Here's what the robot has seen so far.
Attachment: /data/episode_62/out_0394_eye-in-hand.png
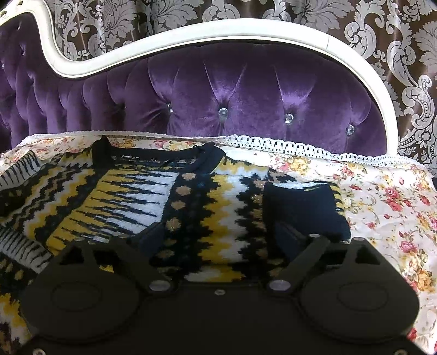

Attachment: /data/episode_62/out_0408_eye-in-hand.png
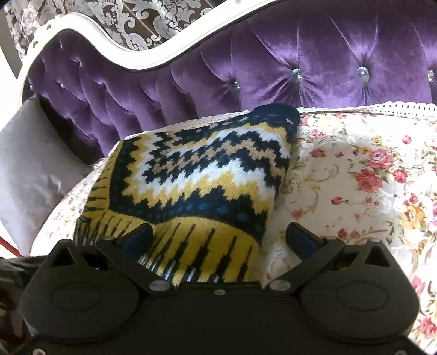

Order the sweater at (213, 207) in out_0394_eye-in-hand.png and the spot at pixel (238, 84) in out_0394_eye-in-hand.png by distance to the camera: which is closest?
The sweater at (213, 207) in out_0394_eye-in-hand.png sits closer.
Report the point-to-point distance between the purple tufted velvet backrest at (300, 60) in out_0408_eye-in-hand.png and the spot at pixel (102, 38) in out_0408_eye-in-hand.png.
I'd say 48.2 cm.
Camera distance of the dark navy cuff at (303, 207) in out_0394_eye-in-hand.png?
I'd say 15.0 cm.
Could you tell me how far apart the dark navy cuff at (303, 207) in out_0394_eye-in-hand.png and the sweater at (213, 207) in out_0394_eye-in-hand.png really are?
My estimate is 7.1 cm.
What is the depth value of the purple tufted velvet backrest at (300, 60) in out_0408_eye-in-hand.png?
Depth: 19.5 cm.
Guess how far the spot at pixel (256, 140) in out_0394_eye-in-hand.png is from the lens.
Looks like 26.9 cm.
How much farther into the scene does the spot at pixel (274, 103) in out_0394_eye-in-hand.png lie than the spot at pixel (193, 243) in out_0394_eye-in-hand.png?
Just about 12.7 cm.
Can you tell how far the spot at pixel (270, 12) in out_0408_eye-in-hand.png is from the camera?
The spot at pixel (270, 12) in out_0408_eye-in-hand.png sits about 18.2 cm away.
